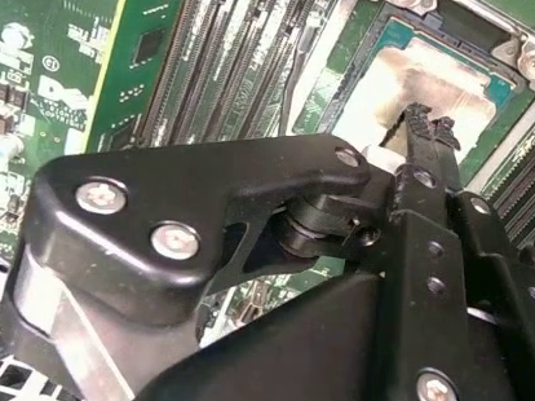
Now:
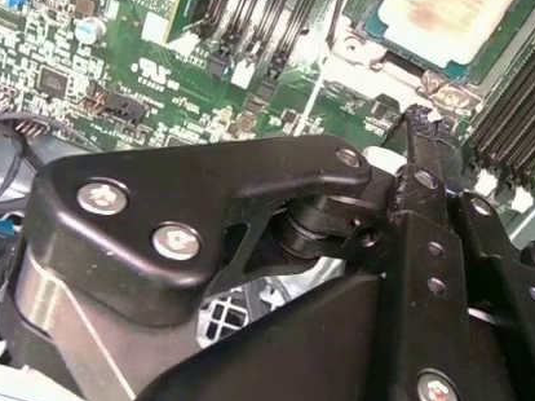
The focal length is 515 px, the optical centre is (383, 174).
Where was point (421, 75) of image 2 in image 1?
hidden
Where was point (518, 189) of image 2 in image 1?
hidden
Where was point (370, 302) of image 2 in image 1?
on the gripper
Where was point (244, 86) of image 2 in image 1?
hidden
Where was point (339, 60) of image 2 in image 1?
hidden
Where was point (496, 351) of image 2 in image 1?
on the gripper
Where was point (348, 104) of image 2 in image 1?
hidden
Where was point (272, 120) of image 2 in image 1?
hidden
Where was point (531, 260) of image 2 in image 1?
on the gripper
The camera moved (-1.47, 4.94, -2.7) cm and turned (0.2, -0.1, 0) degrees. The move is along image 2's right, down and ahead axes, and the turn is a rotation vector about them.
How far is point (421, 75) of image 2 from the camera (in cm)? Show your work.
In image 1: hidden, so can't triangulate
Estimated depth ≈ 21.4 cm
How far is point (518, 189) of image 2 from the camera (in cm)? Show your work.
In image 1: hidden, so can't triangulate
Estimated depth ≈ 23.6 cm
